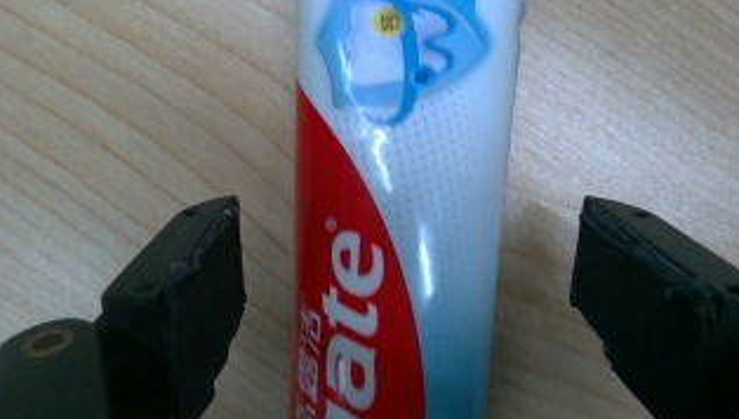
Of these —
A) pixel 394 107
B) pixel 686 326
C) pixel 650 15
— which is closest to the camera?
pixel 686 326

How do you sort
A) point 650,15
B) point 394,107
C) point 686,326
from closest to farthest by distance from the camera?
point 686,326 < point 394,107 < point 650,15

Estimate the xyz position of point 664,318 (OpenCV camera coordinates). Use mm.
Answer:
(41, 15, 71)

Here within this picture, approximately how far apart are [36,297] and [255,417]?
0.209ft

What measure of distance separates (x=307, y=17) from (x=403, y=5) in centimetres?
1.9

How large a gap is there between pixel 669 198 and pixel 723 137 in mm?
18

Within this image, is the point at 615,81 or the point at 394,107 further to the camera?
the point at 615,81

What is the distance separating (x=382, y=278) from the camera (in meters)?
0.093

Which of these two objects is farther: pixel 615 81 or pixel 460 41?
pixel 615 81

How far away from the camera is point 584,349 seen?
11.9 cm

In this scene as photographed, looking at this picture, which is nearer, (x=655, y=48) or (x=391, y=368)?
(x=391, y=368)

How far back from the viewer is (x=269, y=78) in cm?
12.1

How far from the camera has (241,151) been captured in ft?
0.404

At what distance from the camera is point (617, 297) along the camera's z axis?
0.081 metres

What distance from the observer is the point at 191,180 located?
0.408 ft

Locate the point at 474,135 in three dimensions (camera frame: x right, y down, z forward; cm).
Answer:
(2.0, -1.4, 9.6)

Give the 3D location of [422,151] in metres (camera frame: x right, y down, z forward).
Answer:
(0.010, -0.010, 0.093)

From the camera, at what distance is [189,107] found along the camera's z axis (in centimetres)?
12.3

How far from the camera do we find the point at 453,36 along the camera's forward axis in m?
0.093

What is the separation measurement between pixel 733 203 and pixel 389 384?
8.7cm

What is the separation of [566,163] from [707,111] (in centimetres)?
3.3

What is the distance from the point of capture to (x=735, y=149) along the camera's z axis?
0.114m
